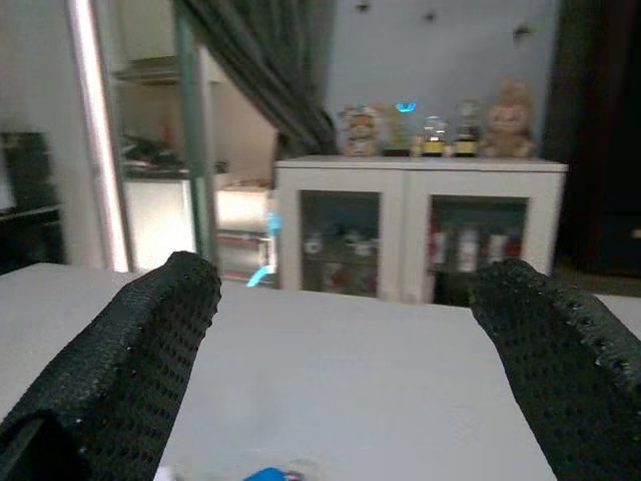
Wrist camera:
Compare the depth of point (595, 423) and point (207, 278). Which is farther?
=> Point (207, 278)
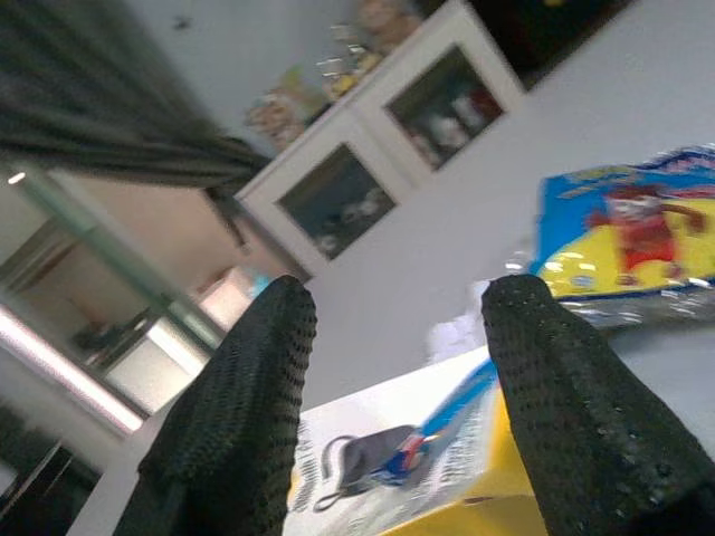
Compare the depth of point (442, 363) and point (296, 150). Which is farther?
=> Point (296, 150)
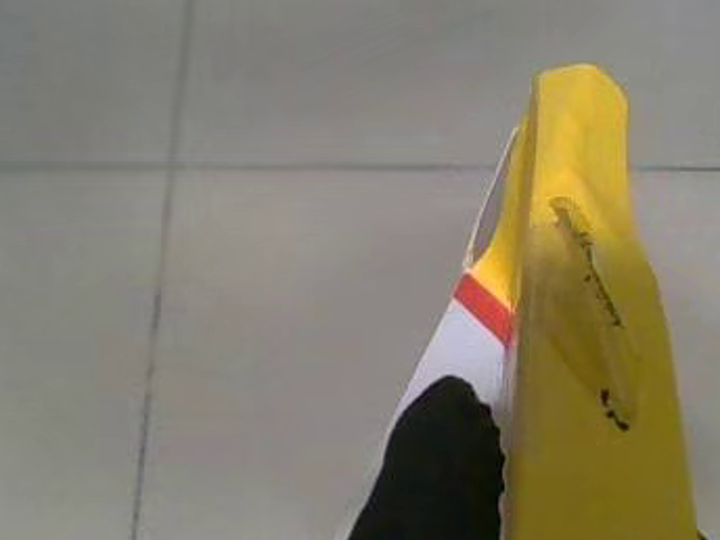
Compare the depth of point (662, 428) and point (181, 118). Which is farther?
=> Point (181, 118)
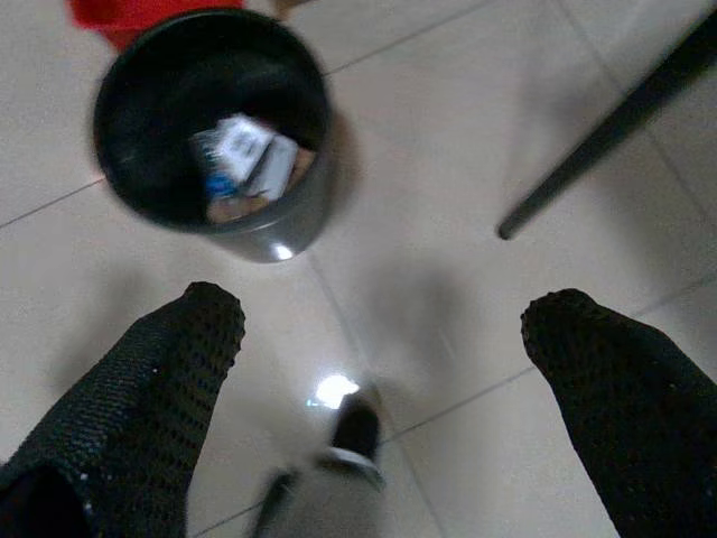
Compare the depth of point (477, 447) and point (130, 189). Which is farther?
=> Point (477, 447)
